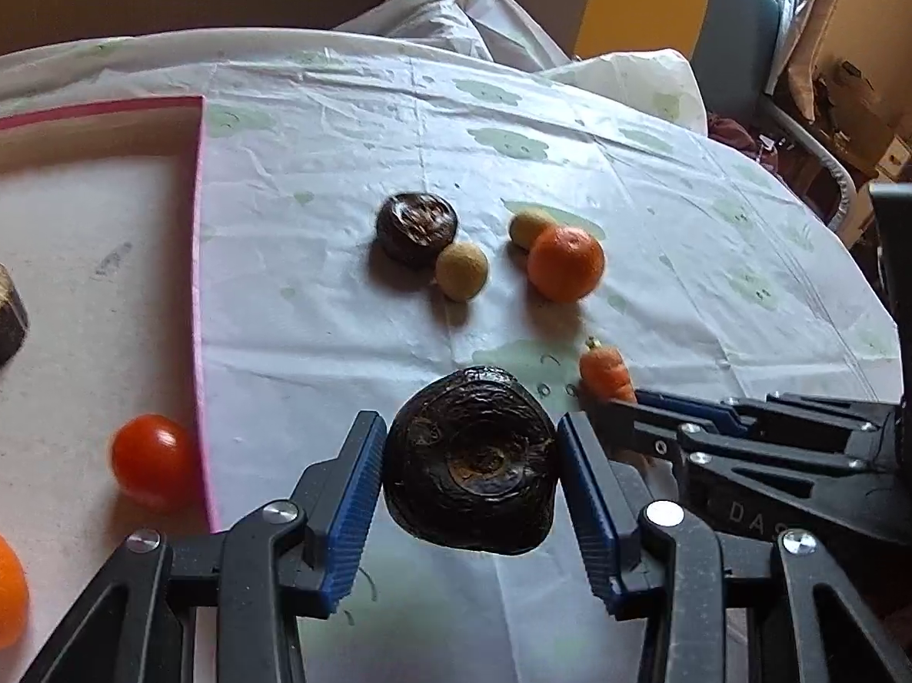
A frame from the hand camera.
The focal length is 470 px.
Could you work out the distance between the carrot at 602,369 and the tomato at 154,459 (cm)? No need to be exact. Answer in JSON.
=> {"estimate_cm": 17}
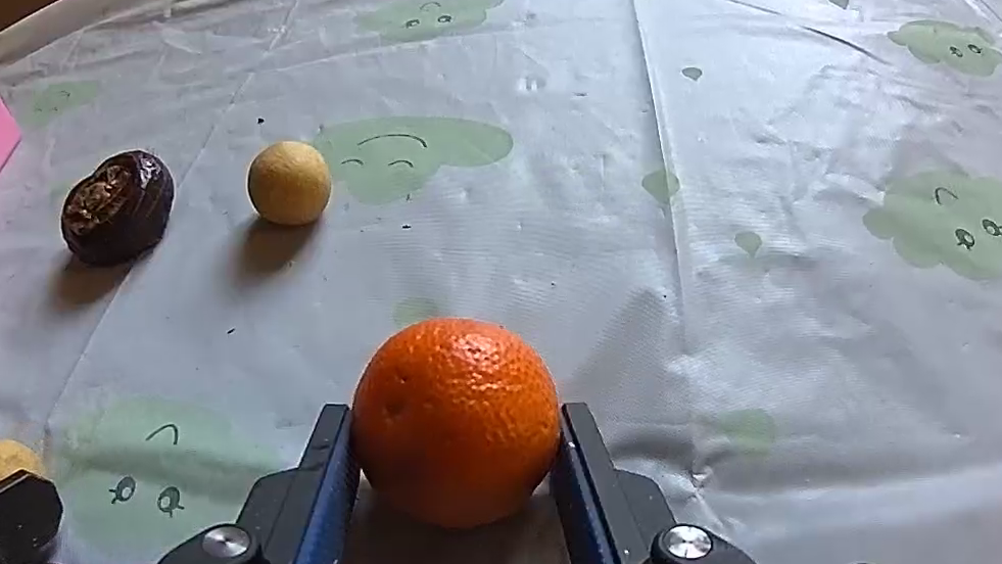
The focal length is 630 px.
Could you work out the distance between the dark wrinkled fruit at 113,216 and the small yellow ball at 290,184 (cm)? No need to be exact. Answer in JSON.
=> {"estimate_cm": 6}
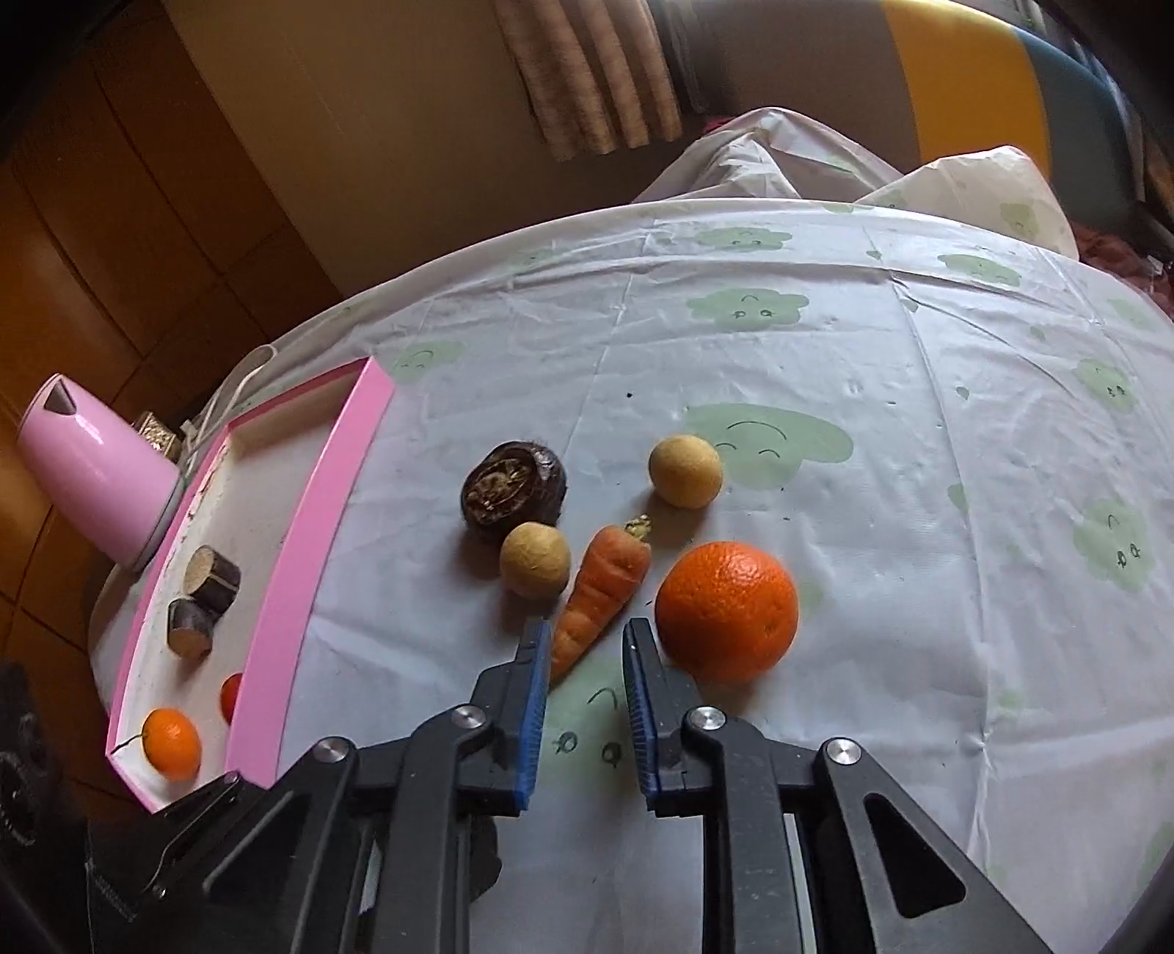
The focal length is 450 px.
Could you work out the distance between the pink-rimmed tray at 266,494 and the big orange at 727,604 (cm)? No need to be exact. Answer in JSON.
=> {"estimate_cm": 30}
